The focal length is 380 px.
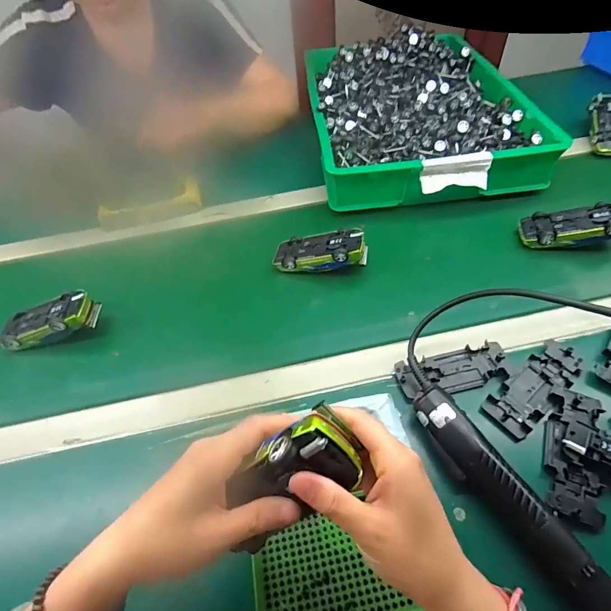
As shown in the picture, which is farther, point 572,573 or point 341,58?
point 341,58

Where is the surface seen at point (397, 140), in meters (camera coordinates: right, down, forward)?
(0.157, -0.283, 0.647)

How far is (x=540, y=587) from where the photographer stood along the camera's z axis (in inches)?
11.39

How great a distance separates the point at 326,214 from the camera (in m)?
0.616

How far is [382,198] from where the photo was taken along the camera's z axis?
0.602 metres

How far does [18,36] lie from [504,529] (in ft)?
3.489

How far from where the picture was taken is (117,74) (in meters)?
0.778

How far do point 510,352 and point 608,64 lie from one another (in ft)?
2.849

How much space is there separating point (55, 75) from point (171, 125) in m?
0.232

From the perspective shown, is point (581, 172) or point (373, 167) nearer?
point (373, 167)

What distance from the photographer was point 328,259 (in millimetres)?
512

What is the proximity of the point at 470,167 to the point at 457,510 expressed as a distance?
0.457 metres

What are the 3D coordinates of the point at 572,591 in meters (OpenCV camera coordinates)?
(0.198, 0.212, 0.280)

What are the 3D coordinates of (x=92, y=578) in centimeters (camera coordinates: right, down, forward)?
(-12.3, 15.7, 21.7)

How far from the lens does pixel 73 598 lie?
215 millimetres

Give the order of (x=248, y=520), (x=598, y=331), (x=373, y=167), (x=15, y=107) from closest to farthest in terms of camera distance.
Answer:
(x=248, y=520) < (x=598, y=331) < (x=373, y=167) < (x=15, y=107)

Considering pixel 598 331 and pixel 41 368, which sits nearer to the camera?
pixel 598 331

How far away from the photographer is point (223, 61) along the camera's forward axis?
2.497ft

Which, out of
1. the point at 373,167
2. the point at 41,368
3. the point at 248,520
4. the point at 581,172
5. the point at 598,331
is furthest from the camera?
the point at 581,172

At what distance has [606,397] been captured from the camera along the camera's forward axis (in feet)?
1.287

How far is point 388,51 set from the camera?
0.754 meters

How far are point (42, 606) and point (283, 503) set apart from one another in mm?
149

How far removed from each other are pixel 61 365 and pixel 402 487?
17.55 inches
